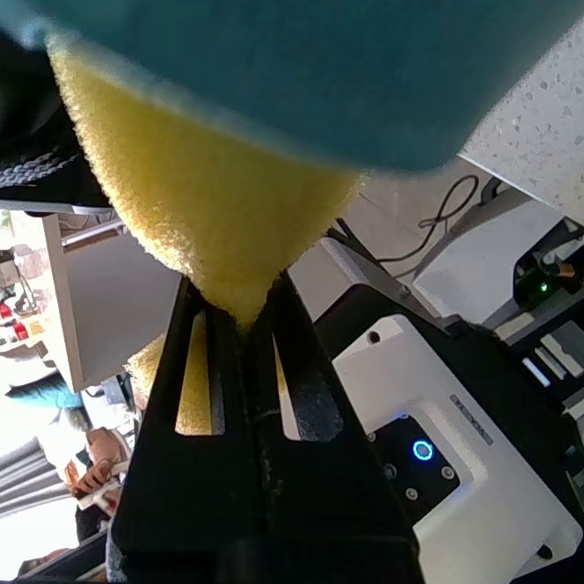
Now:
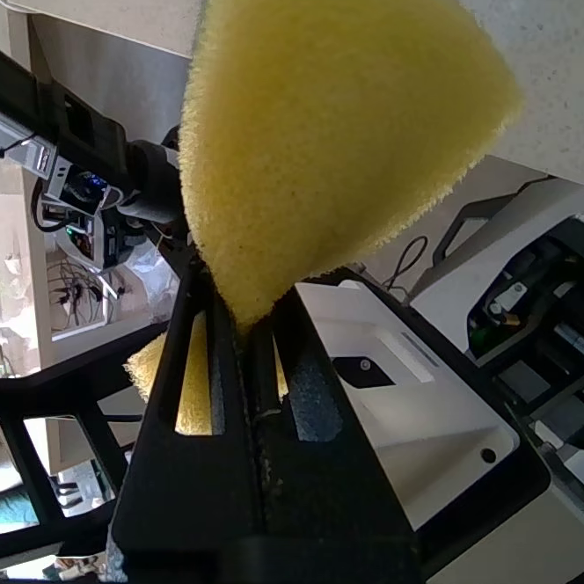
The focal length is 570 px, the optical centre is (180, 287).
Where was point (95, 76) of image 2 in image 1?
out of view
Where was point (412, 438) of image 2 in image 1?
out of view
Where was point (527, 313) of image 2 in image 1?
out of view
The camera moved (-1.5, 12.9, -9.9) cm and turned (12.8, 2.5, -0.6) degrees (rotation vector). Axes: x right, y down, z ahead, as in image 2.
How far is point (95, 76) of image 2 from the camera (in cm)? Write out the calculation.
In image 1: out of view, so can't triangulate
Depth ≈ 260.0 cm
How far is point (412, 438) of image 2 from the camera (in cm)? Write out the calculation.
In image 1: out of view, so can't triangulate
Depth ≈ 32.2 cm
